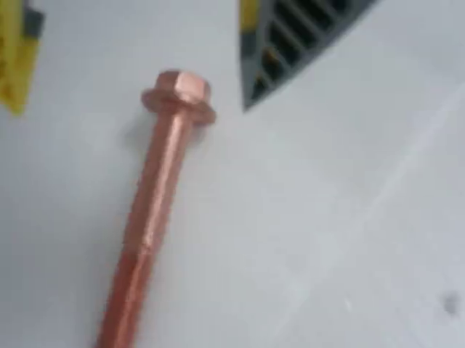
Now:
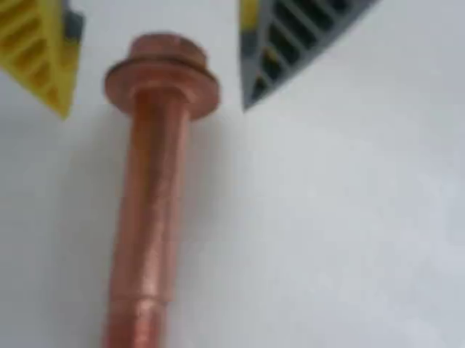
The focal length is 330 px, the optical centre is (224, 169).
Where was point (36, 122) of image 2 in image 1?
[125, 140]
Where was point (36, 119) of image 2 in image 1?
[126, 138]
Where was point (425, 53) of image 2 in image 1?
[383, 149]
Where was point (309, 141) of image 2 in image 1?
[304, 190]
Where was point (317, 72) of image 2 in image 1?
[317, 147]
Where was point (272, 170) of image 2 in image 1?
[276, 205]
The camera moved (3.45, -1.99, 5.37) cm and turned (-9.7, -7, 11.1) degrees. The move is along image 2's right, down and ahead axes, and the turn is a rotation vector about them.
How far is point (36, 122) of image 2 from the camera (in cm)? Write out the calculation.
Same point in image 1: (125, 140)
Lens distortion: small
With the camera's turn undone = (125, 140) rotated by (9.7, 7, -11.1) degrees = (157, 100)
Parallax in x = 157 - 36 = 121 px
Pixels from centre = 157 - 224 = -67 px
Depth = (focal length * move right - pixels from centre * move ahead) / parallax = (330 * 3.45 - (-67) * 5.37) / 121 = (1138.5 - (-359.79)) / 121 = 1498.29 / 121 = 12.4 cm
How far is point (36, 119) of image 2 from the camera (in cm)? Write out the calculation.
Same point in image 1: (126, 138)
Lens distortion: small
With the camera's turn undone = (126, 138) rotated by (9.7, 7, -11.1) degrees = (157, 98)
Parallax in x = 157 - 36 = 121 px
Pixels from centre = 157 - 224 = -67 px
Depth = (focal length * move right - pixels from centre * move ahead) / parallax = (330 * 3.45 - (-67) * 5.37) / 121 = (1138.5 - (-359.79)) / 121 = 1498.29 / 121 = 12.4 cm
